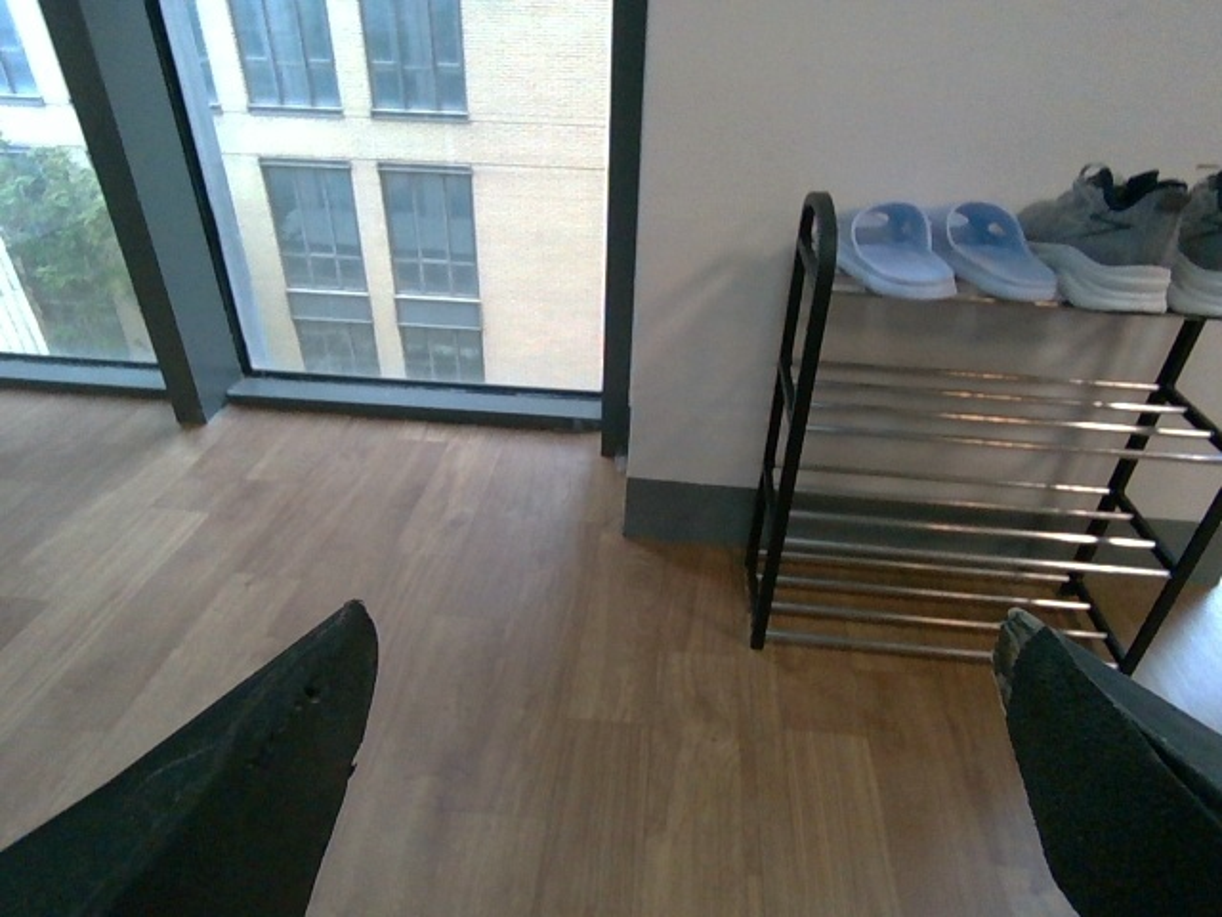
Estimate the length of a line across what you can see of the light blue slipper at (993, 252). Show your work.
Physical size ≈ 8.3 cm
Opposite edges: (959, 276), (1023, 233)
Apparent size = √((1023 − 959)² + (276 − 233)²) = 77 px
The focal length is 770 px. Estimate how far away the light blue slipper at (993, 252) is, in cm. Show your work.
Depth = focal length × physical size / apparent size = 770 × 8.3 / 77 = 83.0 cm
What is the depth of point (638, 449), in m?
1.100
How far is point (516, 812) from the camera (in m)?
0.803
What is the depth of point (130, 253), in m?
1.300
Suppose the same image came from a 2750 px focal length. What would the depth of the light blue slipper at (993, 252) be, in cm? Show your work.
Depth = focal length × physical size / apparent size = 2750 × 8.3 / 77 = 296.4 cm
